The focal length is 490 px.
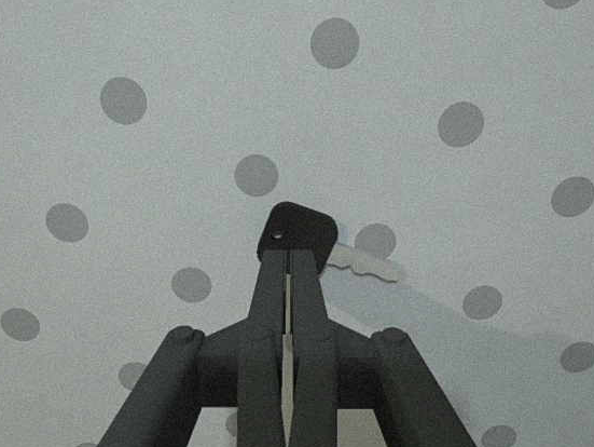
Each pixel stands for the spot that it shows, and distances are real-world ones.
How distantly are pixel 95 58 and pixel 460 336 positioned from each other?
0.482 ft

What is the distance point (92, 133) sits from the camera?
0.466 ft

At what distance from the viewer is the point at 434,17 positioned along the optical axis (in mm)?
134

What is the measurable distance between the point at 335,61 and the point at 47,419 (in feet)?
0.541

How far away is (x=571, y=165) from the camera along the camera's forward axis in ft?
0.495

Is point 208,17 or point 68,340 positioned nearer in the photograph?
point 208,17

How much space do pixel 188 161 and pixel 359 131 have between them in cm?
5.2

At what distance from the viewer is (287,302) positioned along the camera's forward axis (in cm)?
16.6

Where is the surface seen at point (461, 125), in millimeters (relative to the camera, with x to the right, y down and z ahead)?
(48, -29, 145)

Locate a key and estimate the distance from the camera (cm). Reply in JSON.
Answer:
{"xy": [318, 239], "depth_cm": 15.3}

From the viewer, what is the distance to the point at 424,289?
0.166 meters

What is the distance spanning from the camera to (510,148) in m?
0.148

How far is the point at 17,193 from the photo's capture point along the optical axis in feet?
0.487

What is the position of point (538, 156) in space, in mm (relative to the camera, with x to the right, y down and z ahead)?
(72, -20, 149)

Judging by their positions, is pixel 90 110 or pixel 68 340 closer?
pixel 90 110

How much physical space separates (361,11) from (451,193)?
6.0 cm

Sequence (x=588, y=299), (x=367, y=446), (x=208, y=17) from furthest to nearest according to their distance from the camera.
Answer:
(x=367, y=446) → (x=588, y=299) → (x=208, y=17)

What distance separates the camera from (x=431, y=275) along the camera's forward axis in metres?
0.164
